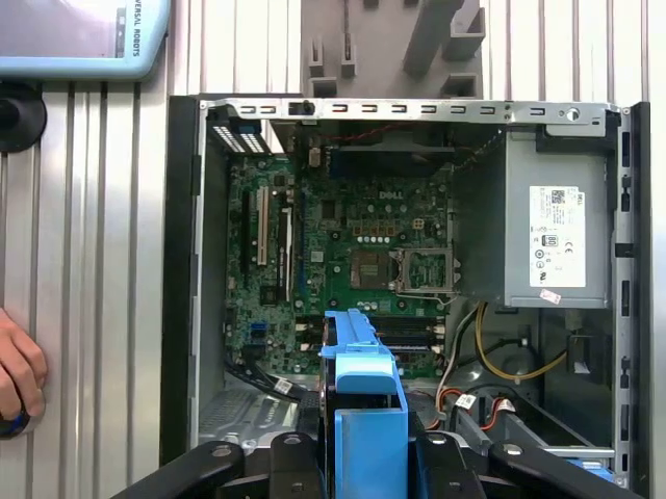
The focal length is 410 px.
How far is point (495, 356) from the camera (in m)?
0.460
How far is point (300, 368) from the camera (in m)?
0.456
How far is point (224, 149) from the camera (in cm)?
43.9
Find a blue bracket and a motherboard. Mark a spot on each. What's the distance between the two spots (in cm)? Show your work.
Blue bracket: at (370, 436), depth ≈ 11.8 cm
Motherboard: at (323, 241), depth ≈ 46.0 cm
Gap across the image ≈ 6.9 cm
Depth gap = 46.0 − 11.8 = 34.2 cm
Total distance = √(gap across the image² + depth gap²) = √(6.9² + 34.2²) = 34.9 cm
